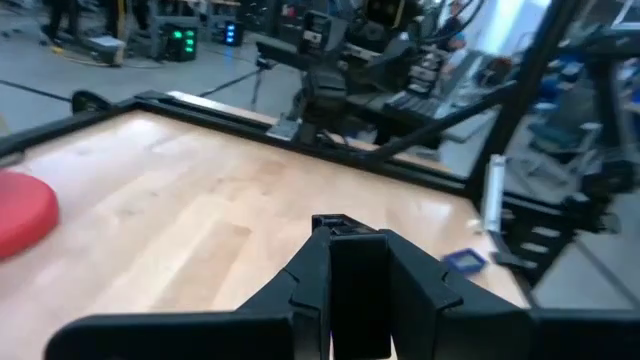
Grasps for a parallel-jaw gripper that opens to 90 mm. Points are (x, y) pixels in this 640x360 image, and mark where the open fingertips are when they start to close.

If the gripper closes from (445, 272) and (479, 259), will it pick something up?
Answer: Yes

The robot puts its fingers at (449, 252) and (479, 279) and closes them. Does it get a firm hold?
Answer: Yes

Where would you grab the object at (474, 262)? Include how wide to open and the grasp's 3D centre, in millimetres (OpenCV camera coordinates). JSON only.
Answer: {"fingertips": [[448, 251], [481, 281]], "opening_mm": 60, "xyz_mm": [199, 116, 453]}

